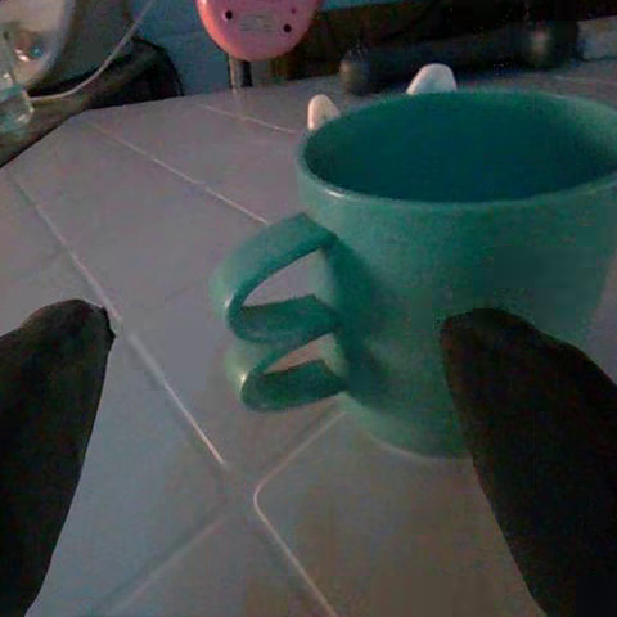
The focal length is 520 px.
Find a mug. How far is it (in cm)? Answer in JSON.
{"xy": [453, 243], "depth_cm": 10.4}
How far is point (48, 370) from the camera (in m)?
0.074
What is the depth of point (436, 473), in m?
0.153
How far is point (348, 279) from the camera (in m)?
0.123
